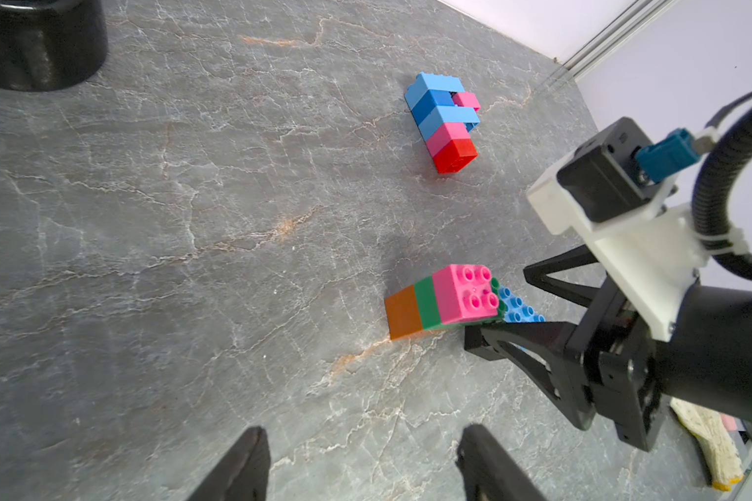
- Can the hand, opened 2 centimetres, get around the pink brick at [468, 300]?
- No.
- Which is farther away in this picture, the pink brick at [468, 300] or the orange brick at [399, 304]? Tell me briefly.
- The orange brick lies farther out.
